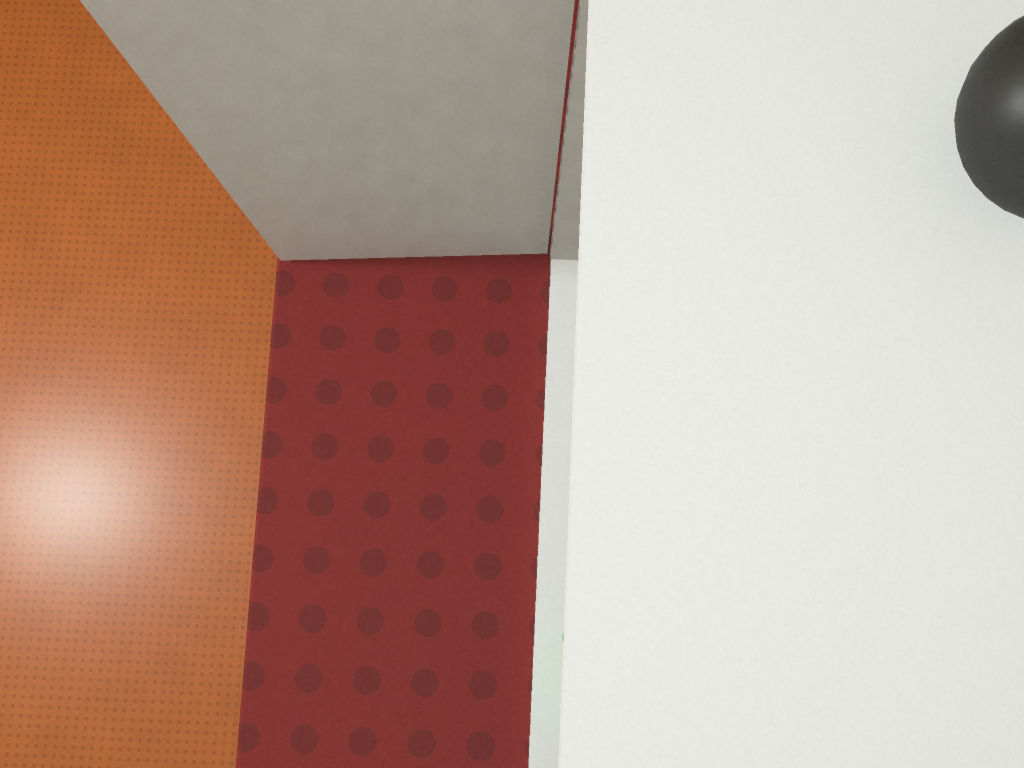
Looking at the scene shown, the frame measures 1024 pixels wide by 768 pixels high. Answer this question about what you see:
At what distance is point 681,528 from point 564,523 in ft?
0.84

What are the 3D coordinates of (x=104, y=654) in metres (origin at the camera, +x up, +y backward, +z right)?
(-0.327, -1.197, -0.493)

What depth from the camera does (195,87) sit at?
1.008 ft

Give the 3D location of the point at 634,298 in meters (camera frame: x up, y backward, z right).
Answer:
(0.018, -0.207, 0.026)

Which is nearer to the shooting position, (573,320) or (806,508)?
(806,508)

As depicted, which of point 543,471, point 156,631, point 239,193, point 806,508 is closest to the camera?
point 806,508

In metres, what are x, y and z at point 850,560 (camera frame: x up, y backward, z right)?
(-0.035, -0.197, 0.067)

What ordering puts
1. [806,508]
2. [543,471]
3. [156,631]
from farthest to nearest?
[156,631]
[543,471]
[806,508]

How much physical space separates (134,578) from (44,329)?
34.2 cm

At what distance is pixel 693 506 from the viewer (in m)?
0.20

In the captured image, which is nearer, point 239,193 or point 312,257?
point 239,193

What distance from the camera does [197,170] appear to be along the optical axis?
1.31m

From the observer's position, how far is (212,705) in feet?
3.89

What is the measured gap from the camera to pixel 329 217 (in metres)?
0.42

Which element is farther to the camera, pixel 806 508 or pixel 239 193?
pixel 239 193

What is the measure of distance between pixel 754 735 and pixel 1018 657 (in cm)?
5.4

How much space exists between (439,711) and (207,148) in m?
0.26

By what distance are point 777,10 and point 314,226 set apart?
26.1 centimetres

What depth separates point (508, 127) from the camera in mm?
341

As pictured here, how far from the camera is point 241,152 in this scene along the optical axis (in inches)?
14.01

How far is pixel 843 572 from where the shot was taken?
197mm

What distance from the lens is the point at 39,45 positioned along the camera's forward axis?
1339mm

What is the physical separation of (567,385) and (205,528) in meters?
0.88
